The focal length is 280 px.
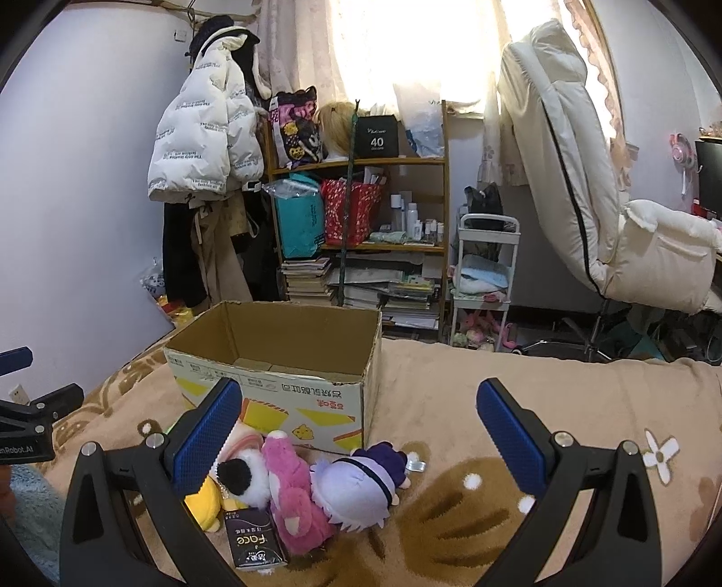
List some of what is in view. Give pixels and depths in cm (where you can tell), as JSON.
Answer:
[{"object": "black tissue pack", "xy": [253, 538]}, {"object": "cream reclining chair", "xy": [600, 190]}, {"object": "pink plush", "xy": [293, 492], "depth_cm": 18.3}, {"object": "white cart", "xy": [483, 280], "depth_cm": 84.9}, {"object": "purple-white plush", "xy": [361, 488], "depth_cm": 19.0}]

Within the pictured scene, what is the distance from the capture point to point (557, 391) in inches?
12.71

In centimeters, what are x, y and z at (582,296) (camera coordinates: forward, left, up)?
(107.3, -112.1, 1.4)

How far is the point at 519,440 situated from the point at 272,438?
0.208 m

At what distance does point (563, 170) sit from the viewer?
473 millimetres

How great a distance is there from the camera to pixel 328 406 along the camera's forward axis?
23.9cm

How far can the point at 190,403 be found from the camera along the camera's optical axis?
29.9cm

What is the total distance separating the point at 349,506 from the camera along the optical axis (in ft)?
0.591

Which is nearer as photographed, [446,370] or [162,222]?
[446,370]

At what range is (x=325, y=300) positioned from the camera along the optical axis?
115.7 centimetres

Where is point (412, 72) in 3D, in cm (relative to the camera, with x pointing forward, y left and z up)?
(75.7, -19.3, 82.9)

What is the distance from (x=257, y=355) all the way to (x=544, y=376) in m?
0.458

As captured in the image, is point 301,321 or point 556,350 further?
point 556,350

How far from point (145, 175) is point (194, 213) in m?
0.408

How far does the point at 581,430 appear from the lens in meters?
0.247

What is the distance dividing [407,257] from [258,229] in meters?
0.667

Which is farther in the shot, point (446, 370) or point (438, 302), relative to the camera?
point (438, 302)

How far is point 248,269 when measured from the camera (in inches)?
46.84
